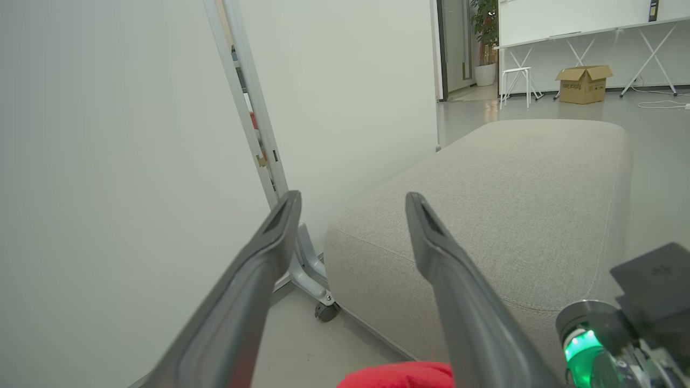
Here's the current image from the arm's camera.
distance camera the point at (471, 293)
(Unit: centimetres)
about 6.5 cm
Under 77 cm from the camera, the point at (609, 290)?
yes
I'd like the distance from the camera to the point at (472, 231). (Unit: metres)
about 0.483 m
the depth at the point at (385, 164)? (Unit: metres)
about 1.169 m
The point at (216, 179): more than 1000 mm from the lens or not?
no
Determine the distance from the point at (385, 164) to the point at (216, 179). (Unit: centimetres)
about 70.4 cm
